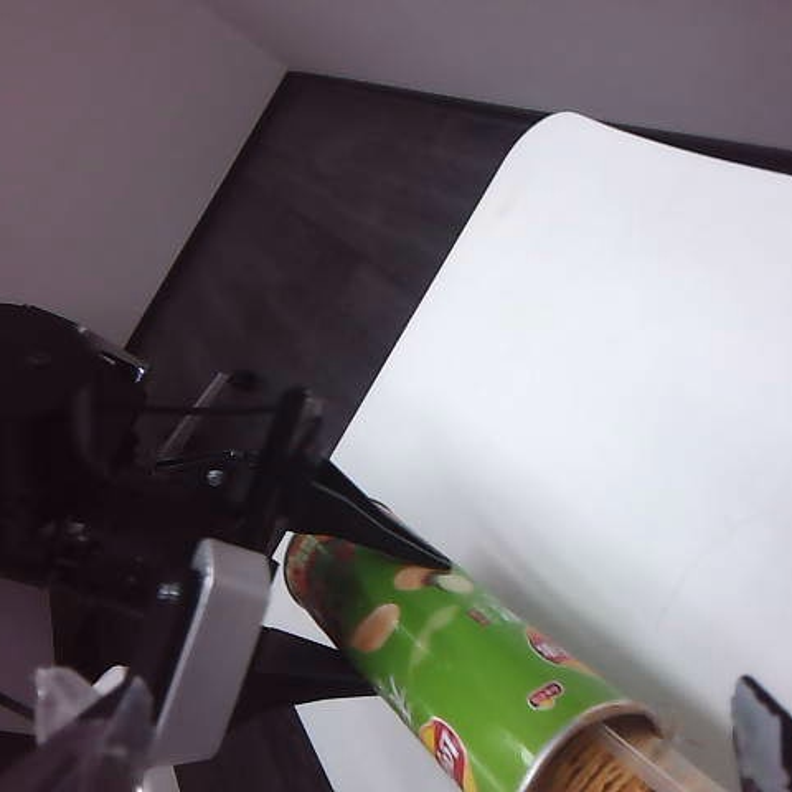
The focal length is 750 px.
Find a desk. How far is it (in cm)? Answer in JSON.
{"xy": [715, 380], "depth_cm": 40.4}
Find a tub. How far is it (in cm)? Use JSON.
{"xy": [452, 652], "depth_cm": 27.7}
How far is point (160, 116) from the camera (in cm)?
290.4
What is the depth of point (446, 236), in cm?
204.7
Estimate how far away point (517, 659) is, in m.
0.268
